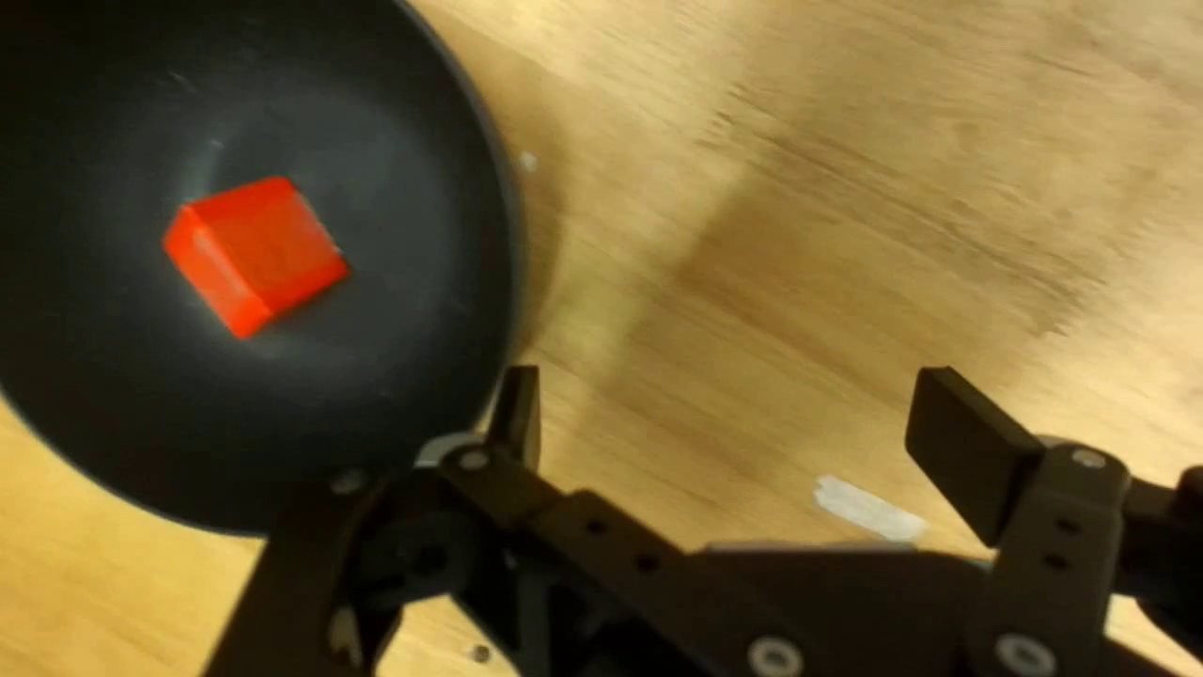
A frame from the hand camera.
Would the red cube at <258, 248> make it through a 0.75 inches-wide passage?
A: Yes
B: No
B
Determine the distance from the pale tape scrap at <869, 509> to the red cube at <258, 248>.
A: 6.2 inches
B: 9.0 inches
B
